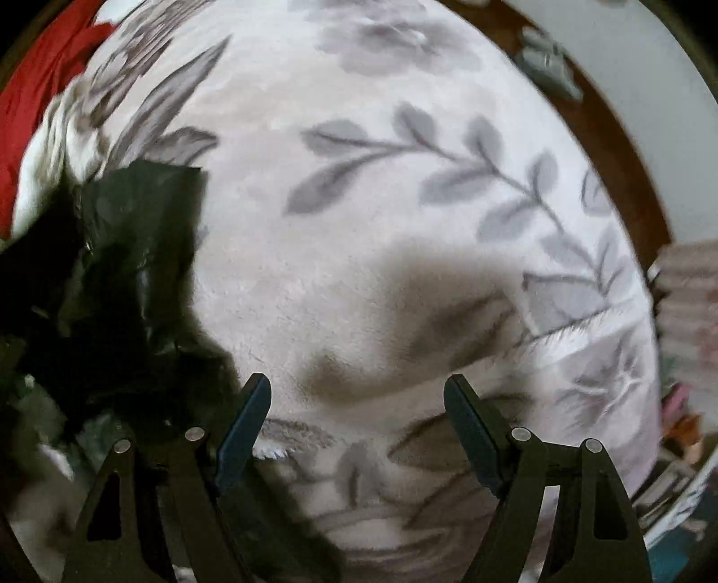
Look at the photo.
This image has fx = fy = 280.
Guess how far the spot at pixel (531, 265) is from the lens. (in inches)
6.2 inches
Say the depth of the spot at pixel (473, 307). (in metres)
0.164 metres
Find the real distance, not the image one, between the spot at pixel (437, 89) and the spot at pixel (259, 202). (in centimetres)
16.3 centimetres
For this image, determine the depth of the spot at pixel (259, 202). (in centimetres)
18.2 centimetres
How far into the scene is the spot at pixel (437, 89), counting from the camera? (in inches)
6.3 inches
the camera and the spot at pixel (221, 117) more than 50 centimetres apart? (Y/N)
N
